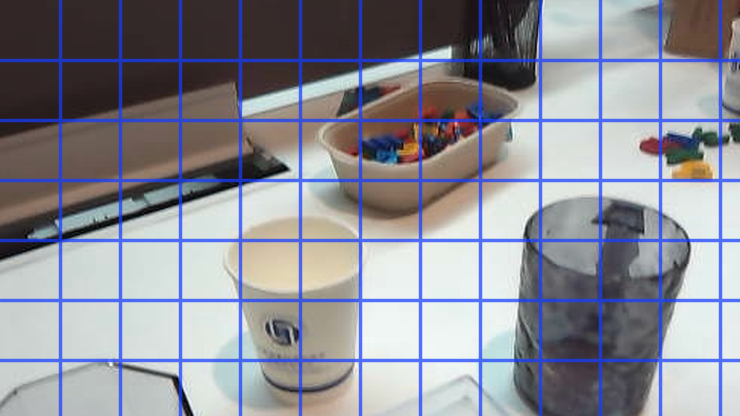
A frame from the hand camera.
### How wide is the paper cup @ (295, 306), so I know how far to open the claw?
61 mm

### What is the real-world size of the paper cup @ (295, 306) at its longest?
95 mm

